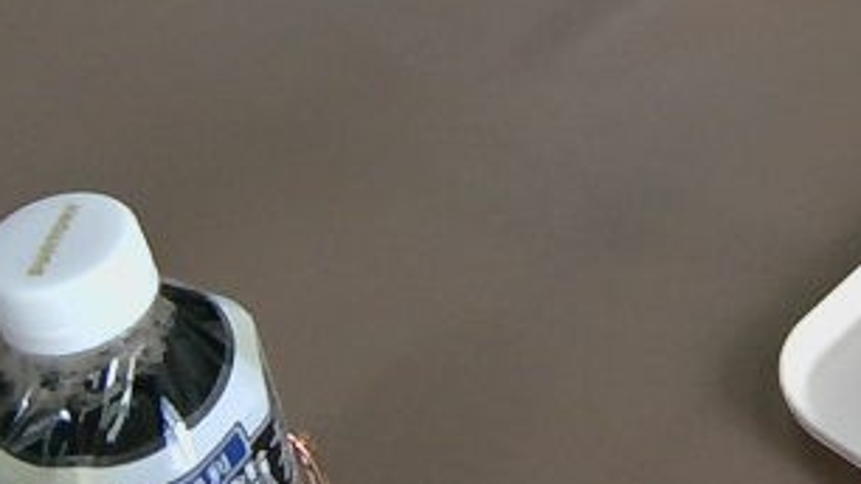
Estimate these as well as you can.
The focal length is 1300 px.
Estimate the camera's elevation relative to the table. 37.8 centimetres
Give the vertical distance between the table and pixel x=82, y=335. 20.7 centimetres
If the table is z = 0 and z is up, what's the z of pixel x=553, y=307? 0.0 centimetres
